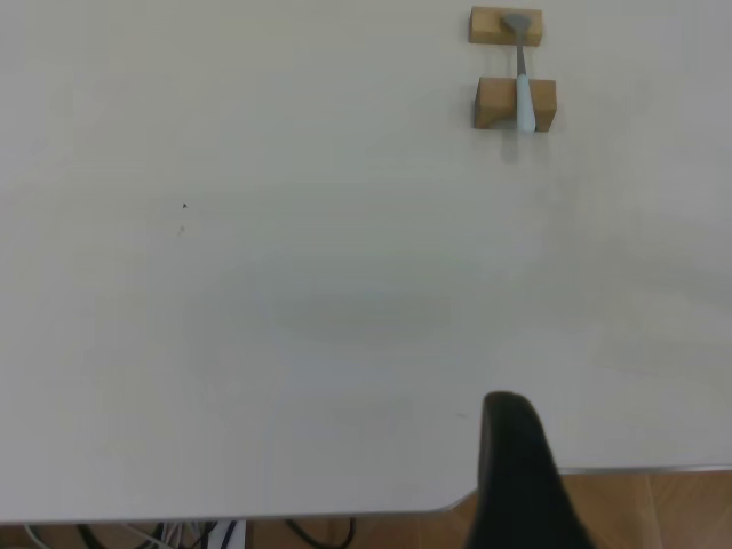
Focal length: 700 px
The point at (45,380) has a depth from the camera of 49.5 cm.
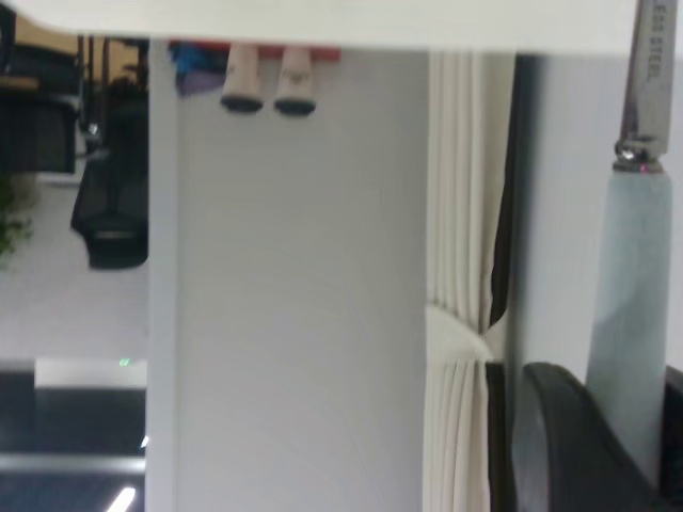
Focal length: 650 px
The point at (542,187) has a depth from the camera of 132.0 cm.
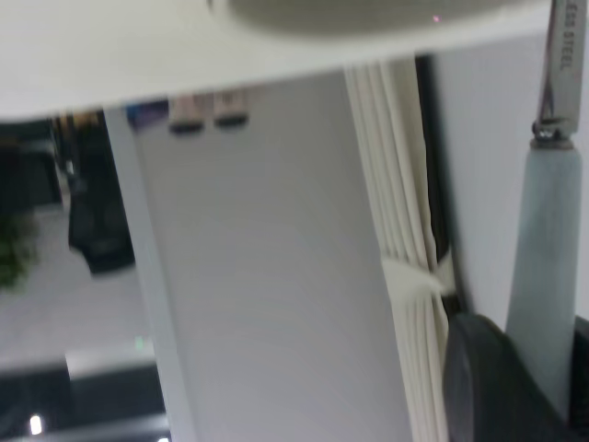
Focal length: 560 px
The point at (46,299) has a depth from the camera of 378.5 cm.
